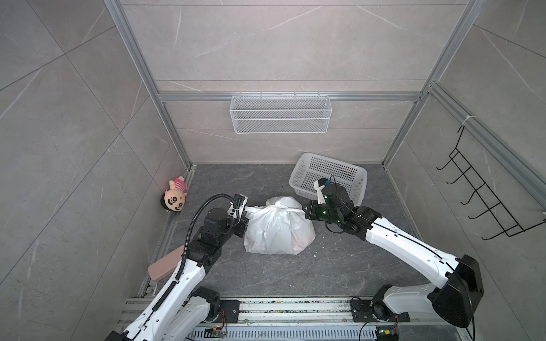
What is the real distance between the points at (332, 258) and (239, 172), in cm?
67.2
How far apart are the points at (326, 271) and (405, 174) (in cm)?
69.4
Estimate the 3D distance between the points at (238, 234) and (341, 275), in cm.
46.0
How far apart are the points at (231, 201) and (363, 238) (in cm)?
38.4
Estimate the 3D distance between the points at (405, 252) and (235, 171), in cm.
93.0
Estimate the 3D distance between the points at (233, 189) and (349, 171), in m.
0.627
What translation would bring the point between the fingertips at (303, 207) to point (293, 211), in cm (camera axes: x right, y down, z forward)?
-3.4, 1.9, 0.8
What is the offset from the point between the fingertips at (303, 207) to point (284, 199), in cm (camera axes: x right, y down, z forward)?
-7.2, -3.1, 1.3
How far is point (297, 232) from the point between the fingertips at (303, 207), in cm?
10.6
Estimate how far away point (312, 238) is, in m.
0.867
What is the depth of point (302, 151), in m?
1.210
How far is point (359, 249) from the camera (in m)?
0.908
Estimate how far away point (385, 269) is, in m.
0.852
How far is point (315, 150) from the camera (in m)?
1.210
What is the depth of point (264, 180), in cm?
115.6
